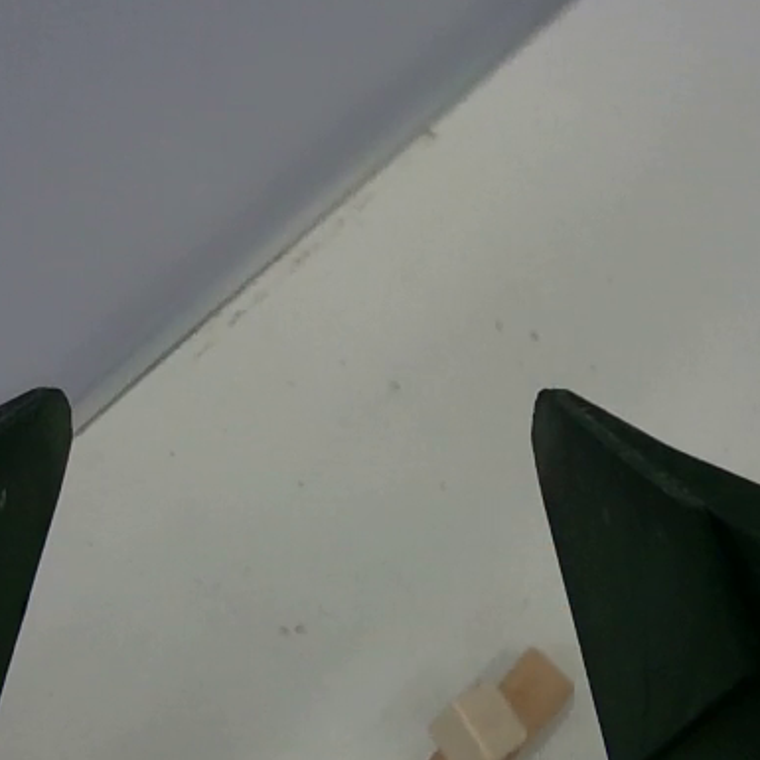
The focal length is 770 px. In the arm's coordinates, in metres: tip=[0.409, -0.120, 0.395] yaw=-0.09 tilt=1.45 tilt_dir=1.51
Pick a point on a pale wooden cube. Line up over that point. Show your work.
Pale wooden cube: at (476, 733)
Where the gripper would land: (485, 697)
Offset right in the image ≈ -0.007 m
Offset up in the image ≈ -0.016 m
Image right, in the arm's axes = (cos(yaw), sin(yaw)) = (cos(-0.09), sin(-0.09)) = (0.996, -0.090)
Image up, in the arm's axes = (-sin(yaw), cos(yaw)) = (0.090, 0.996)
Move = offset right · image right + offset up · image up = -0.007 · (0.996, -0.090) + (-0.016) · (0.090, 0.996) = (-0.008, -0.015) m
Goal = tip + move = (0.409, -0.120) + (-0.008, -0.015) = (0.401, -0.135) m
Length of the move = √((-0.008)² + (-0.015)²) = 0.017 m
Already lined up (within 0.02 m)? 0.017 < 0.02, so yes
